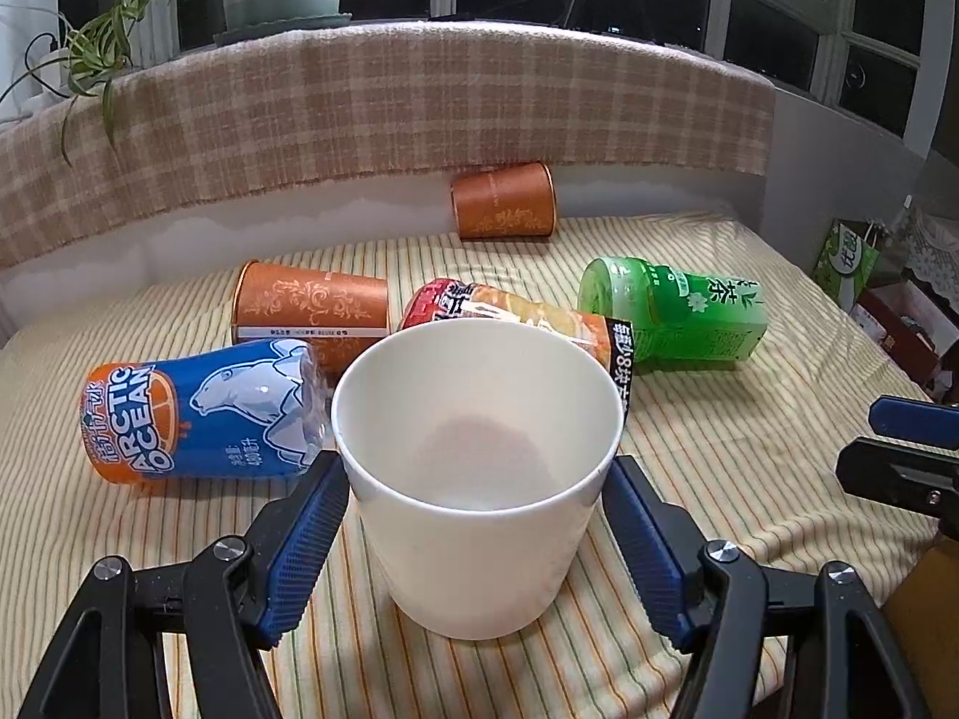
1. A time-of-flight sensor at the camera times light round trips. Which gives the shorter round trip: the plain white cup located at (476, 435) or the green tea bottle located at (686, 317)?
The plain white cup
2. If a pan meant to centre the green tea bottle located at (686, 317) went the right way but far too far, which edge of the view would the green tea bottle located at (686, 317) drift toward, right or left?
Left
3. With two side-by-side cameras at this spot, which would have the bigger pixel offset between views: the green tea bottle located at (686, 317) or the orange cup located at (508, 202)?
The green tea bottle
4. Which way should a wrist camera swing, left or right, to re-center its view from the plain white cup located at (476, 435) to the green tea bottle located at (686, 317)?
Right
